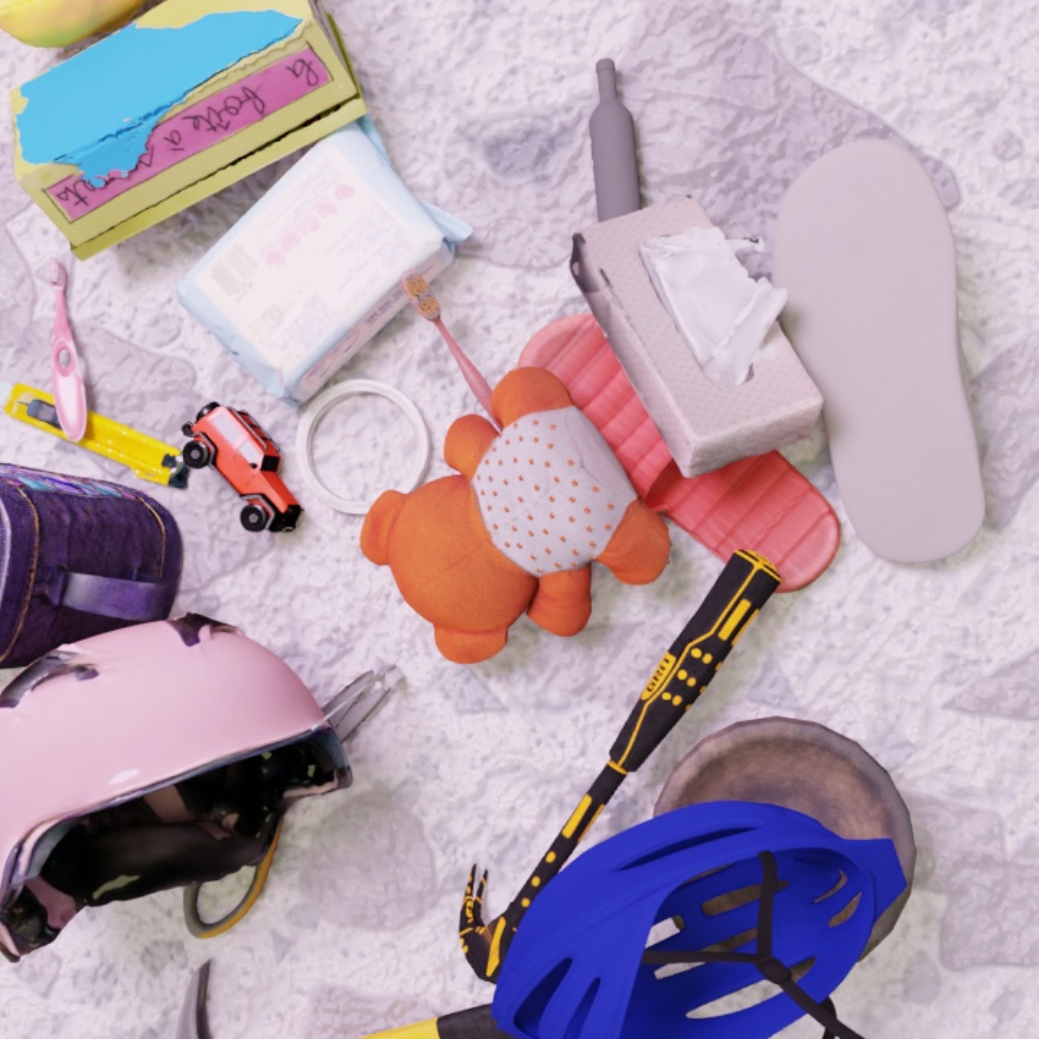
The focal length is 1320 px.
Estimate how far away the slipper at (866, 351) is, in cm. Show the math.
Edge pixels: (850, 143), (901, 564)
Real size across the view ~ 27.1 cm
Apparent size = sqrt((901 - 850)**2 + (564 - 143)**2) = 424 px
Depth = focal length * real size / apparent size = 1320 * 27.1 / 424 = 84.4 cm
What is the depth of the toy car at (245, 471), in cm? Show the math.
Edge pixels: (195, 418), (296, 527)
Real size across the view ~ 10.1 cm
Apparent size = sqrt((296 - 195)**2 + (527 - 418)**2) = 149 px
Depth = focal length * real size / apparent size = 1320 * 10.1 / 149 = 89.5 cm
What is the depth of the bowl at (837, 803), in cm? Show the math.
Edge pixels: (690, 749), (910, 895)
Real size across the view ~ 16.8 cm
Apparent size = sqrt((910 - 690)**2 + (895 - 749)**2) = 264 px
Depth = focal length * real size / apparent size = 1320 * 16.8 / 264 = 84.0 cm
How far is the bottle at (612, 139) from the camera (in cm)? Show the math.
Edge pixels: (604, 58), (619, 216)
Real size across the view ~ 10.6 cm
Apparent size = sqrt((619 - 604)**2 + (216 - 58)**2) = 159 px
Depth = focal length * real size / apparent size = 1320 * 10.6 / 159 = 88.0 cm
